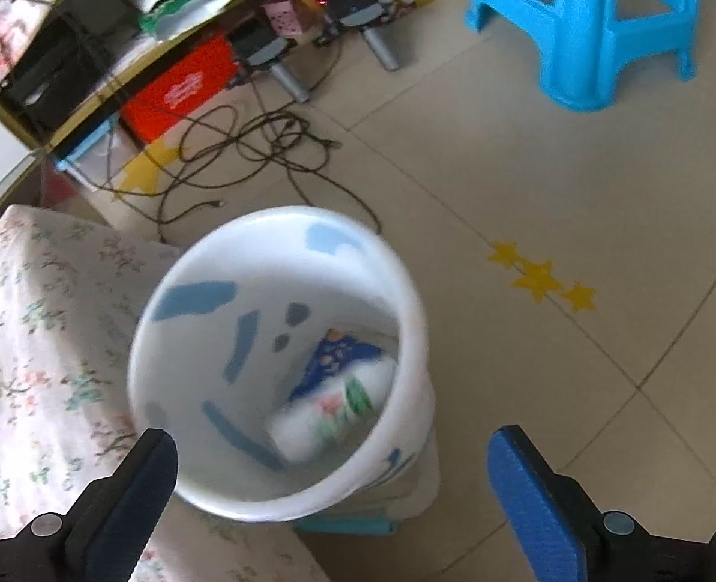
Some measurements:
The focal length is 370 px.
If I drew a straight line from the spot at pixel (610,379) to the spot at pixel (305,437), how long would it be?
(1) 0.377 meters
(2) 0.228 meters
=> 1
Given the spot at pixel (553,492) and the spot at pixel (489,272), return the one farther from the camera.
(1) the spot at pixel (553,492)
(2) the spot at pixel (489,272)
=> 2
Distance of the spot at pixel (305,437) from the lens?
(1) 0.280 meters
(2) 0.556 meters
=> 1
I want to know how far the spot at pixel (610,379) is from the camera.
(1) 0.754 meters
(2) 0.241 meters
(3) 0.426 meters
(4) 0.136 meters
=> 3
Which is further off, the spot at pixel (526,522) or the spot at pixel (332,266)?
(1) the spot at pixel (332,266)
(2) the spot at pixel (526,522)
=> 1
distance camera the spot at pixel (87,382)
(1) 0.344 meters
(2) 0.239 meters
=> 2
